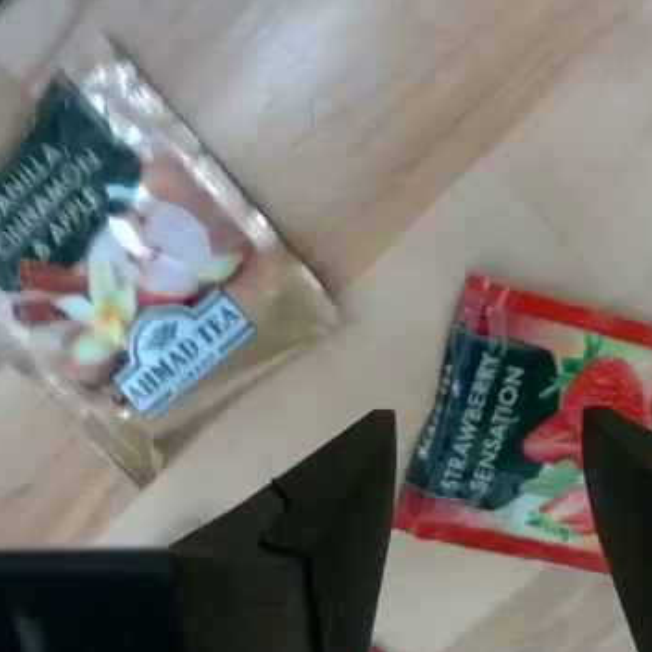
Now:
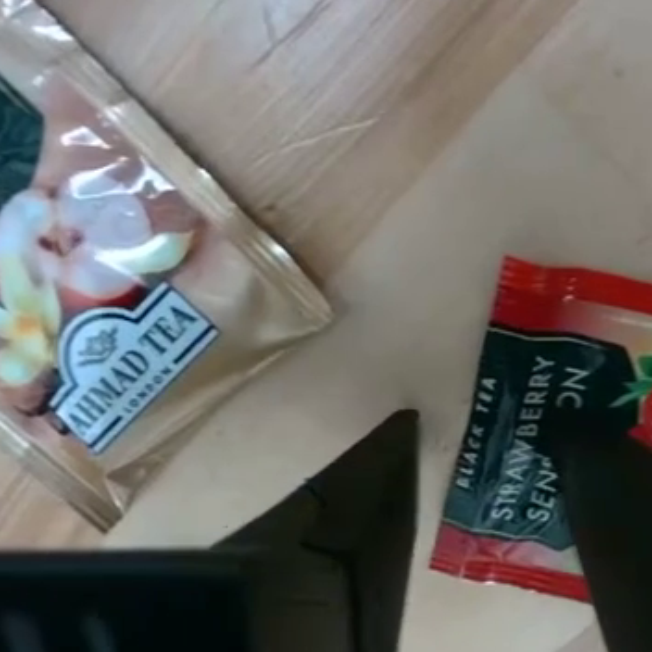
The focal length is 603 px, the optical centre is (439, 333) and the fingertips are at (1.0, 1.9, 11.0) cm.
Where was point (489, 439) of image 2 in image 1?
[444, 418]
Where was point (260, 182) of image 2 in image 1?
[296, 221]
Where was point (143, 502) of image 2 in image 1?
[176, 465]
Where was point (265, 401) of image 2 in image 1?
[285, 384]
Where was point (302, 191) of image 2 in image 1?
[326, 230]
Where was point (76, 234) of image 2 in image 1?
[156, 250]
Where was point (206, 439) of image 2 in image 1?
[235, 413]
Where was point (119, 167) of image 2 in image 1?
[194, 203]
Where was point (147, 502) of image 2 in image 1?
[179, 465]
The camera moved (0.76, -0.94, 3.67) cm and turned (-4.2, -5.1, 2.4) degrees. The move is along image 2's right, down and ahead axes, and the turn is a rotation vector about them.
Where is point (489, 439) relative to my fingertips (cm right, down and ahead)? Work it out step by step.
Match in image 1: (444, 418)
Lens distortion: small
With the camera's turn undone = (444, 418) rotated by (4.2, 5.1, -2.4) degrees = (500, 372)
Parallax in y = 372 - 439 = -67 px
Pixels from centre = 372 - 333 = 39 px
Depth = (focal length * move down - pixels from centre * move ahead) / parallax = (603 * (-0.94) - 39 * 3.67) / (-67) = (-566.82 - 143.13) / (-67) = -709.95 / (-67) = 10.6 cm
Right of the camera = (x - centre x) * depth / focal length = (489 - 439) * 10.6 / 603 = 0.9 cm
Down from the camera = (y - centre y) * depth / focal length = (439 - 333) * 10.6 / 603 = 1.9 cm
Offset = (right, down, depth) - fingertips = (0.9, 1.9, 10.6) - (1.0, 1.9, 11.0) = (-0.1, 0.0, -0.4) cm
Between the fingers? yes
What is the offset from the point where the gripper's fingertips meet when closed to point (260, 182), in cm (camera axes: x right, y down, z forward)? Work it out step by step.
Match in image 1: (296, 221)
Lens distortion: small
With the camera's turn undone = (296, 221) rotated by (4.2, 5.1, -2.4) degrees = (344, 182)
Parallax in x = 344 - 260 = 84 px
Pixels from centre = 344 - 439 = -95 px
Depth = (focal length * move right - pixels from centre * move ahead) / parallax = (603 * 0.76 - (-95) * 3.67) / 84 = (458.28 - (-348.65)) / 84 = 806.93 / 84 = 9.6 cm
Right of the camera = (x - centre x) * depth / focal length = (260 - 439) * 9.6 / 603 = -2.8 cm
Down from the camera = (y - centre y) * depth / focal length = (182 - 333) * 9.6 / 603 = -2.4 cm
Offset = (right, down, depth) - fingertips = (-2.8, -2.4, 9.6) - (1.0, 1.9, 11.0) = (-3.8, -4.3, -1.4) cm
Between the fingers? no
